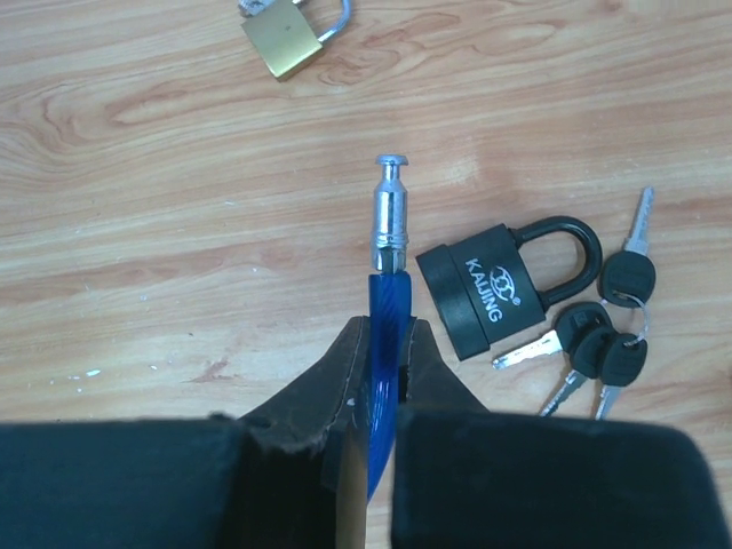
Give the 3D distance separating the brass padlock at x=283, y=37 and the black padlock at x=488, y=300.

around 17.8 centimetres

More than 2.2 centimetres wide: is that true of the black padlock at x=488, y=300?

yes

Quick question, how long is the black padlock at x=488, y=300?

around 8.8 centimetres

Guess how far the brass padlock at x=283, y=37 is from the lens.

around 26.3 centimetres

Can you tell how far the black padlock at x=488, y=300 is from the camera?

around 23.5 centimetres

